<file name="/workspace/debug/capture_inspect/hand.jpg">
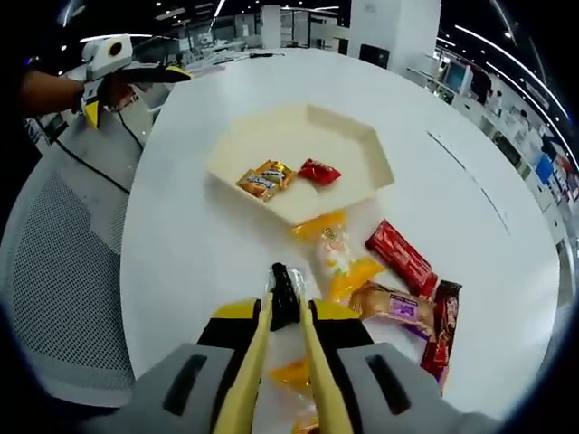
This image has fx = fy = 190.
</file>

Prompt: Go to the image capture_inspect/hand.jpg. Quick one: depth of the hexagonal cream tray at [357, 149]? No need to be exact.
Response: ~237 millimeters

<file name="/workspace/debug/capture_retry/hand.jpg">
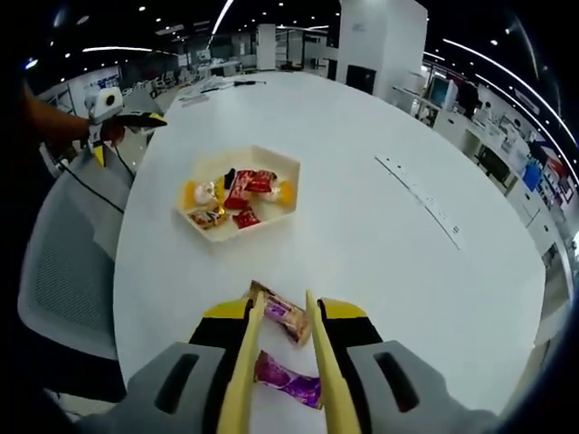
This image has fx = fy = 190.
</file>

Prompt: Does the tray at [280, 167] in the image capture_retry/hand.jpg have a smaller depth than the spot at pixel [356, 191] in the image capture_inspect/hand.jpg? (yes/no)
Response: no

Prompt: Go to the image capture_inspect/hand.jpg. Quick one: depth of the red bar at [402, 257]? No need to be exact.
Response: ~145 millimeters

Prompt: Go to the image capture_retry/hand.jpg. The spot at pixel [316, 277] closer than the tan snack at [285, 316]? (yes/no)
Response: no

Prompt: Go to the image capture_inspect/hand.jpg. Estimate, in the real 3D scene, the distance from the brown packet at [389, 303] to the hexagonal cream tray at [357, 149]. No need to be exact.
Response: ~198 millimeters

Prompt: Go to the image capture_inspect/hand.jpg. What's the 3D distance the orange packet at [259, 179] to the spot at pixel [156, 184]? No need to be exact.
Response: ~152 millimeters

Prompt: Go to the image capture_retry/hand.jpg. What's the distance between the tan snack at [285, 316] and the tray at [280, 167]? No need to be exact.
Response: ~251 millimeters

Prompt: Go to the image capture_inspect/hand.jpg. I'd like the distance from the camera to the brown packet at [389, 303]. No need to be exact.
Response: ~120 millimeters

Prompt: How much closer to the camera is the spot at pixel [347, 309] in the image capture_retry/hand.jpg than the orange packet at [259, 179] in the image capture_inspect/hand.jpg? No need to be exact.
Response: 110 millimeters

